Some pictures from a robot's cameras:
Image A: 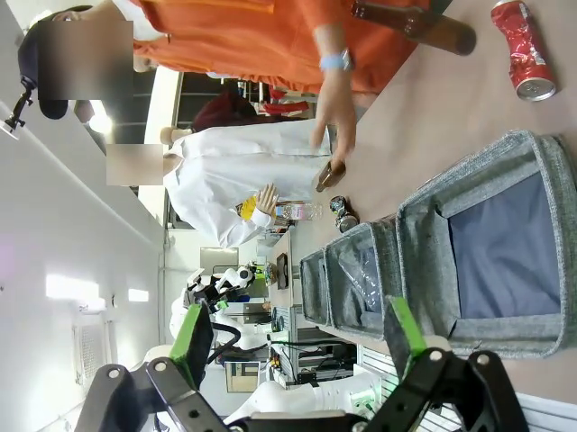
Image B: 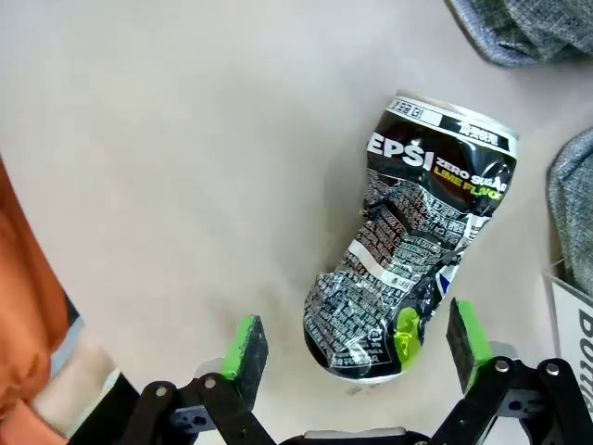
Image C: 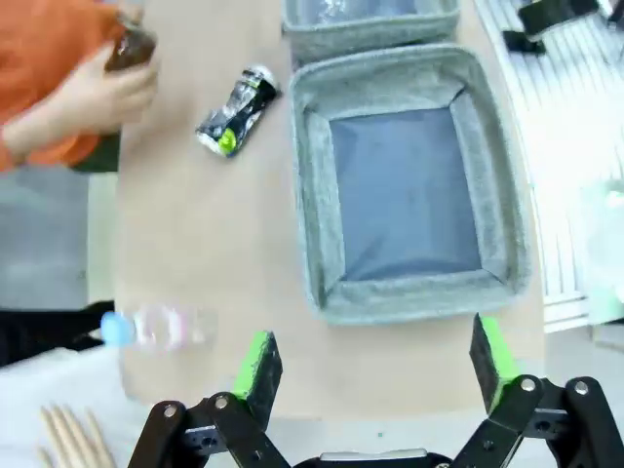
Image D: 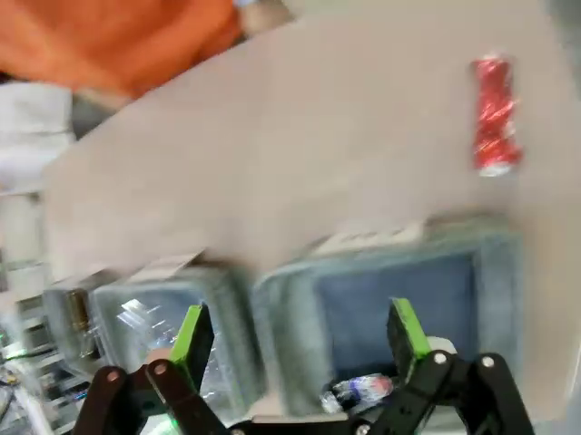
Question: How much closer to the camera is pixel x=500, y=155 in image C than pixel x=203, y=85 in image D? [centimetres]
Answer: 14.1 centimeters

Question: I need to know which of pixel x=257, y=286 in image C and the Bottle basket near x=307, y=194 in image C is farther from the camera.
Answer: pixel x=257, y=286 in image C

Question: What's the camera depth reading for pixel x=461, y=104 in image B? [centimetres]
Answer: 14.1 centimeters

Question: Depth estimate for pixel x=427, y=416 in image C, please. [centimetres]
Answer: 37.5 centimeters

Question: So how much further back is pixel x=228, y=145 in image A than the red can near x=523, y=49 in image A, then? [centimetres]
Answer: 99.8 centimeters

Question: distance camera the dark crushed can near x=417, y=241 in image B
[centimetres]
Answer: 12.1 centimeters

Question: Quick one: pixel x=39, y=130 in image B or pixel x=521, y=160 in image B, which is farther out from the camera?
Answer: pixel x=39, y=130 in image B

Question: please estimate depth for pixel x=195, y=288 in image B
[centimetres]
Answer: 19.5 centimeters

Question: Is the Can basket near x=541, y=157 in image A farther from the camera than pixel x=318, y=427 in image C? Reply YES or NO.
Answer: NO

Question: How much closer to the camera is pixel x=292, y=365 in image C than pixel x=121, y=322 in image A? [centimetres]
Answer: 292.1 centimeters

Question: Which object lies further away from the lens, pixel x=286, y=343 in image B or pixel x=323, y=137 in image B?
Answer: pixel x=286, y=343 in image B

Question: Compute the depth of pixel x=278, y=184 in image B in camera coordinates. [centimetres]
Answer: 16.7 centimeters

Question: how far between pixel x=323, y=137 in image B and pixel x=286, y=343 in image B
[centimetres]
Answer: 12.3 centimeters

